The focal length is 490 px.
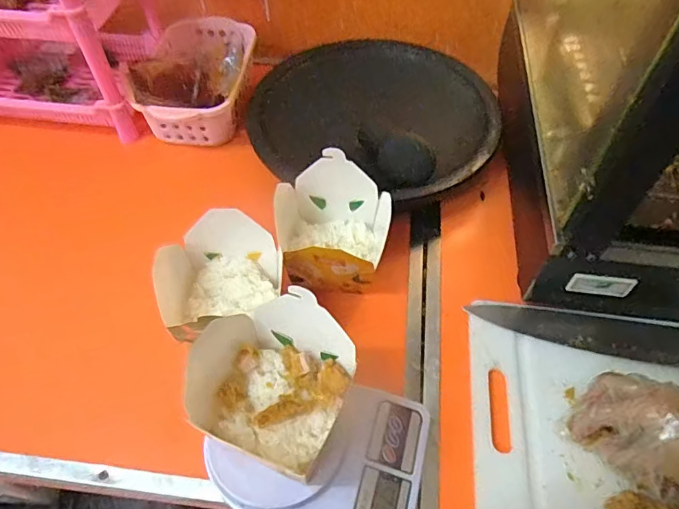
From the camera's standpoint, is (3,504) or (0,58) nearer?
(0,58)

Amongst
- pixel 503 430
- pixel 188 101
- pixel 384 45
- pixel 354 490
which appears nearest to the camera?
pixel 354 490

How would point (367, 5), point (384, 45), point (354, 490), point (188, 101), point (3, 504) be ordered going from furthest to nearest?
point (3, 504), point (367, 5), point (384, 45), point (188, 101), point (354, 490)

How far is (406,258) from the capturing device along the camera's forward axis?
60.5cm

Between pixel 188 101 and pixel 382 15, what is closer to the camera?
pixel 188 101

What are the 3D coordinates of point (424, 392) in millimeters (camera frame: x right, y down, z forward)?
(88, 144, 508)

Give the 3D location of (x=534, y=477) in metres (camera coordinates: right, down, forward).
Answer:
(0.182, 0.207, 0.454)

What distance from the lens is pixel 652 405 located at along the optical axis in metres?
0.405

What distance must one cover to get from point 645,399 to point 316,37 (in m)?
0.833

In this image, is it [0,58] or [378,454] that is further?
[0,58]

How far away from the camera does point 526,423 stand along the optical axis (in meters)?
0.485

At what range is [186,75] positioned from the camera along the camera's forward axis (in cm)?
71.9

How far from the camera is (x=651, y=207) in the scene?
47.9 cm

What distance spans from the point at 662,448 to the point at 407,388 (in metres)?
0.227

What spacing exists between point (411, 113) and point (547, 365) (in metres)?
0.404

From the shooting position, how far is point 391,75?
75.9cm

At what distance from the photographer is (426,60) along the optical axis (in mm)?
766

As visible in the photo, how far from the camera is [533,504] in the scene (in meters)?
0.441

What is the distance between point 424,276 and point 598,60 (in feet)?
0.990

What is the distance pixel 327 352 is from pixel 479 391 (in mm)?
181

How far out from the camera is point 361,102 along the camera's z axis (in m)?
0.741

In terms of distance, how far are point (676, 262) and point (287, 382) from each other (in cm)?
38.9

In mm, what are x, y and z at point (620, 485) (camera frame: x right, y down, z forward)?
(255, 209, 443)
